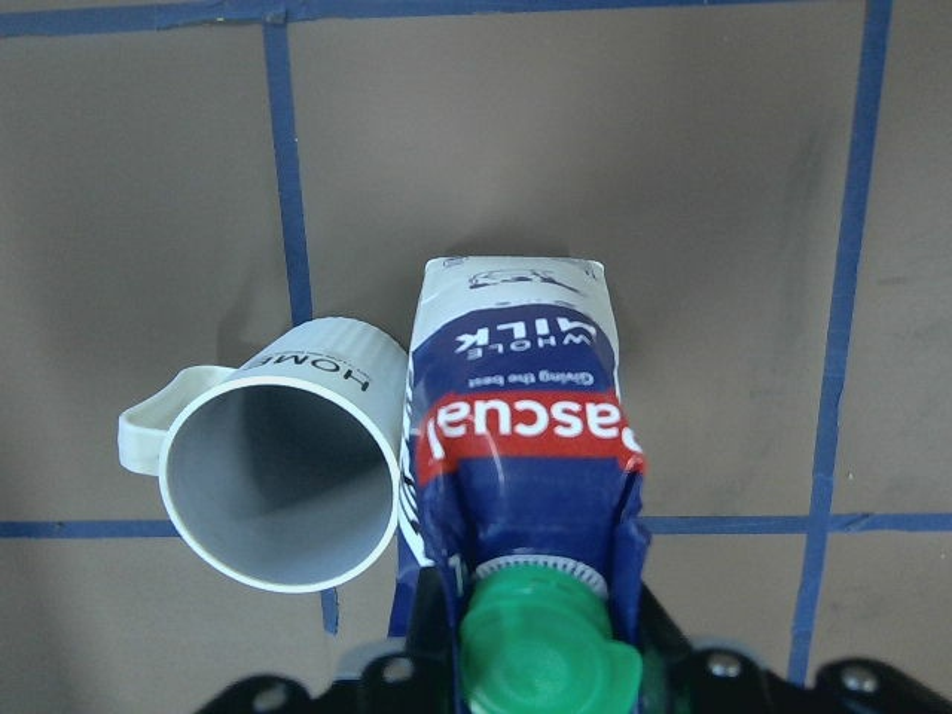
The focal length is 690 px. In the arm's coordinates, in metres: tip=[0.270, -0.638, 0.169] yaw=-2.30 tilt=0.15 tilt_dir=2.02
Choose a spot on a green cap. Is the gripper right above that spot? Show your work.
Green cap: at (540, 650)
Spot straight below the gripper: (526, 400)
Offset right in the picture ≈ 0.001 m
Offset up in the picture ≈ 0.013 m (as if seen from straight overhead; perspective puts the point's pixel below the landing spot)
Picture right, in the arm's axes = (cos(yaw), sin(yaw)) = (cos(-2.30), sin(-2.30)) = (-0.666, -0.746)
Picture up, in the arm's axes = (-sin(yaw), cos(yaw)) = (0.746, -0.666)
Move = offset right × picture right + offset up × picture up = 0.001 × (-0.666, -0.746) + 0.013 × (0.746, -0.666) = (0.009, -0.009) m
Target = tip + move = (0.270, -0.638) + (0.009, -0.009) = (0.279, -0.647) m
Length of the move = √(0.009² + (-0.009)²) = 0.013 m
Lined up (within 0.02 m)? 0.013 < 0.02, so yes
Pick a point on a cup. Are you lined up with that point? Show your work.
Cup: at (272, 452)
Spot straight below the gripper: (526, 400)
Offset right in the picture ≈ -0.116 m
Offset up in the picture ≈ -0.019 m
Picture right, in the arm's axes = (cos(yaw), sin(yaw)) = (cos(-2.30), sin(-2.30)) = (-0.666, -0.746)
Picture up, in the arm's axes = (-sin(yaw), cos(yaw)) = (0.746, -0.666)
Move = offset right × picture right + offset up × picture up = -0.116 × (-0.666, -0.746) + (-0.019) × (0.746, -0.666) = (0.063, 0.099) m
Target = tip + move = (0.270, -0.638) + (0.063, 0.099) = (0.333, -0.539) m
Length of the move = √(0.063² + 0.099²) = 0.117 m
Lined up (within 0.02 m)? 0.117 ≥ 0.02, so no
